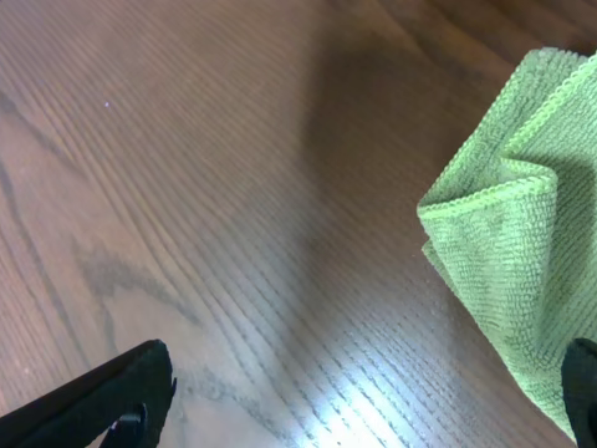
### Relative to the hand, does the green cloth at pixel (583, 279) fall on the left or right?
right

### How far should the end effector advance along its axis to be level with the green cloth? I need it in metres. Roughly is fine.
0.05

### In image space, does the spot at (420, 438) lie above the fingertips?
no

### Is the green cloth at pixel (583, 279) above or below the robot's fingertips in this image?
above

